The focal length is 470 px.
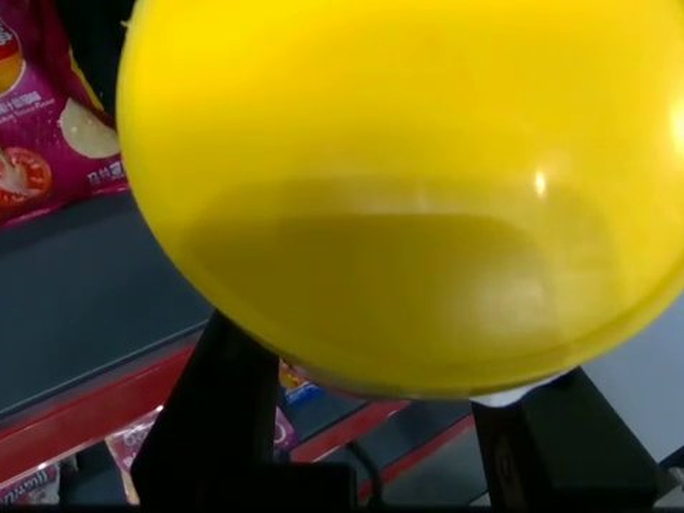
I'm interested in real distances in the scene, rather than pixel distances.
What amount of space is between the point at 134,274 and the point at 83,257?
0.155ft

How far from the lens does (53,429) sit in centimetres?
28.7

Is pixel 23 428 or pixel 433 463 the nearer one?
pixel 23 428

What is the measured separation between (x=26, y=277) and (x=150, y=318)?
0.358ft

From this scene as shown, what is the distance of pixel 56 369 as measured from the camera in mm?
298

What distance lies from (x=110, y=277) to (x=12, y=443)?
123 mm

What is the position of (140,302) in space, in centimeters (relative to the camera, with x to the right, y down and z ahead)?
(-14.5, 3.3, 33.0)

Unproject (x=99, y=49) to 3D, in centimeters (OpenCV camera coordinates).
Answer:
(-22.6, -19.3, 42.7)

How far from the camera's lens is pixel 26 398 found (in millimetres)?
286

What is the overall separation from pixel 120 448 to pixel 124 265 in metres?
0.40

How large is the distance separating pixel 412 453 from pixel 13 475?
0.94 meters

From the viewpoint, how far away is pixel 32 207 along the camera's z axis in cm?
36.2

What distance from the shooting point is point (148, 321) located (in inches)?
12.63

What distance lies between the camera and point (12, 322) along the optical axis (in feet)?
1.04

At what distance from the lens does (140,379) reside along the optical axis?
11.77 inches

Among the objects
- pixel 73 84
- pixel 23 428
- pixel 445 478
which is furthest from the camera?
pixel 445 478

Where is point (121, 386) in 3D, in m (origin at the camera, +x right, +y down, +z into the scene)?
(-0.142, 0.084, 0.295)

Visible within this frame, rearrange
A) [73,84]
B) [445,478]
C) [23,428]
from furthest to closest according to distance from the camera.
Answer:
[445,478]
[73,84]
[23,428]

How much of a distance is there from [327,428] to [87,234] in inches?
18.29

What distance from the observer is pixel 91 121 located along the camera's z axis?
36.4cm

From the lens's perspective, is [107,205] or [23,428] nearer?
[23,428]

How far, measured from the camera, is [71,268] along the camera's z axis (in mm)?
348

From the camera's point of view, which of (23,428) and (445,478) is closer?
(23,428)
